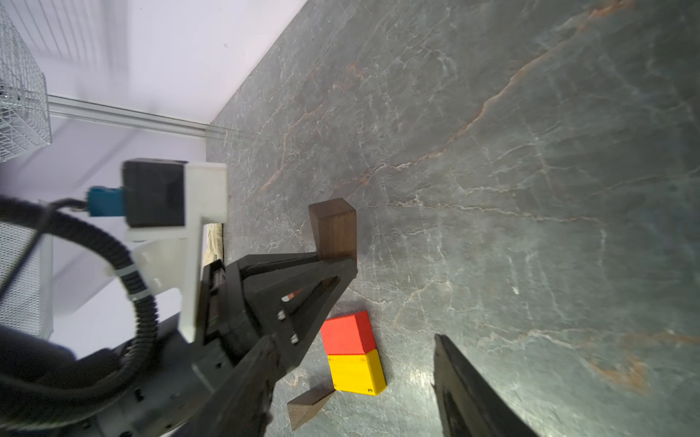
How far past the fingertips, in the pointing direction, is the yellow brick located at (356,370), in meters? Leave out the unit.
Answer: 0.066
